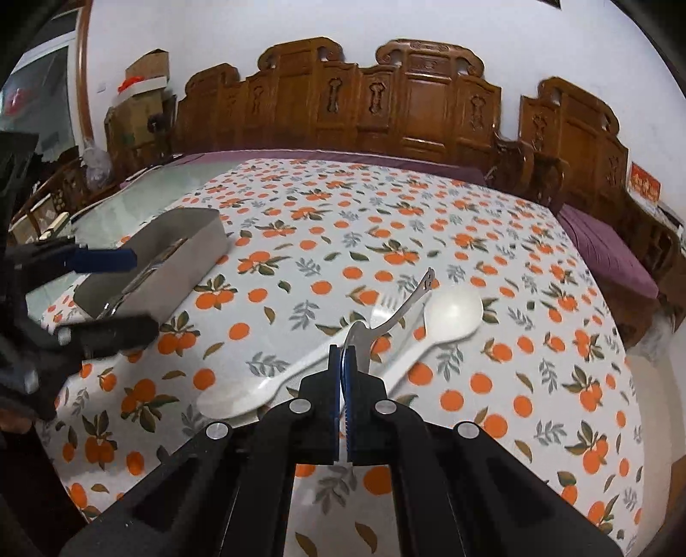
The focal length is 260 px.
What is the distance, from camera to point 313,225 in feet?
1.220

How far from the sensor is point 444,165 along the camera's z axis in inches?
40.59

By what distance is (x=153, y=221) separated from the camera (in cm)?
30.1

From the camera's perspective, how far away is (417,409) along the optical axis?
0.573ft

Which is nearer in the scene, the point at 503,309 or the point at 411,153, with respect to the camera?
the point at 503,309

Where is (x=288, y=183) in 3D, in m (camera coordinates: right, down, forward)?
(-0.111, -0.222, 0.515)

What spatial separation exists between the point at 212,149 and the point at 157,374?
68.80 inches

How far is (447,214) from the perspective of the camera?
0.411 meters

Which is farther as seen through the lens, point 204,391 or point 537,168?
point 537,168

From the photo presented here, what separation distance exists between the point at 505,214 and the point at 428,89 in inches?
36.19

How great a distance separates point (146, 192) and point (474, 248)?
2.772ft

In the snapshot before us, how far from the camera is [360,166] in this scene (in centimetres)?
60.4

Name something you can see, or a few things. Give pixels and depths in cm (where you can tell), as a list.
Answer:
- carved wooden bench (407, 103): 98.5 cm
- white plastic spoon (455, 309): 22.7 cm
- white plastic fork (266, 386): 19.0 cm
- metal spoon (403, 306)
- metal tray (185, 266): 25.1 cm

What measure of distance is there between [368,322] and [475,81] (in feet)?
4.213

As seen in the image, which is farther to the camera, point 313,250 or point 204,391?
point 313,250

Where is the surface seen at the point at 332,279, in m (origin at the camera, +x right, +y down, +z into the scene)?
(-0.010, -0.011, 0.284)

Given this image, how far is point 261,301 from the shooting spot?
0.848 feet

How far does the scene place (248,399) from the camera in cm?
18.0
